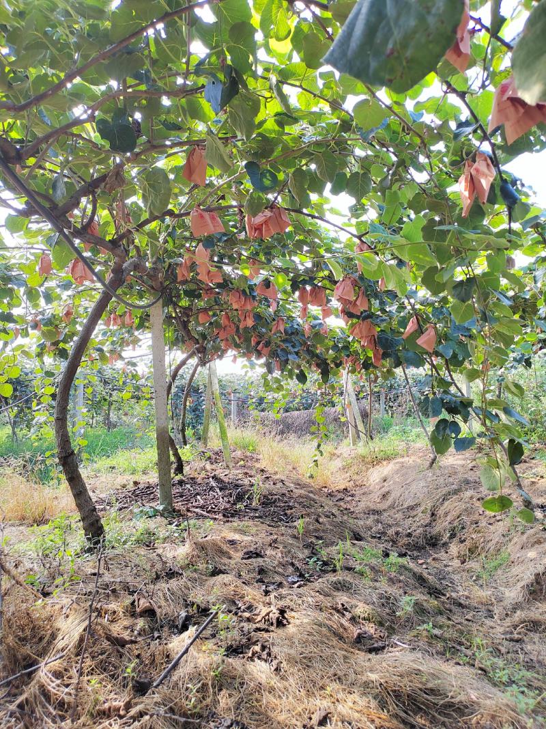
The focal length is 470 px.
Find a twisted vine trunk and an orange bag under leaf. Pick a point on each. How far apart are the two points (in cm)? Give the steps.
Twisted vine trunk: at (61, 418), depth ≈ 258.8 cm
Orange bag under leaf: at (476, 182), depth ≈ 126.6 cm
Difference in the image plane ≈ 188.7 cm
Depth difference = 258.8 - 126.6 = 132.2 cm
Straight-line distance = sqrt(difference in the image plane^2 + depth difference^2) = sqrt(188.7^2 + 132.2^2) = 230.4 cm
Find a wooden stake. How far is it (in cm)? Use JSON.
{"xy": [160, 405], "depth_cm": 325.0}
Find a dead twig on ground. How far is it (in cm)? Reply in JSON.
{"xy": [87, 629], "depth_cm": 175.0}
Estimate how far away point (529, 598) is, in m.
2.75
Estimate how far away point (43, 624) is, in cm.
185.2
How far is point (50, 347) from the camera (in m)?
3.44
